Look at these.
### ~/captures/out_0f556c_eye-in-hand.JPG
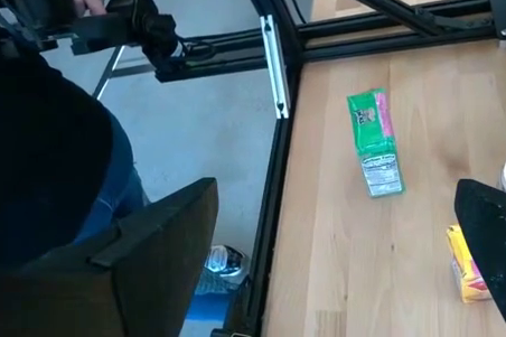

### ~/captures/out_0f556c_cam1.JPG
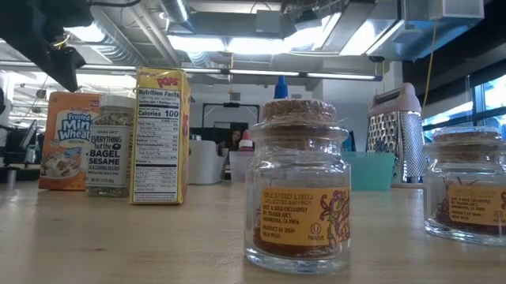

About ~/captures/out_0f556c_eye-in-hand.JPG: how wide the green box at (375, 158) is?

Probably around 0.038 m.

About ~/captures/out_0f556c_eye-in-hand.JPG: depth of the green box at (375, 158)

That's 0.361 m.

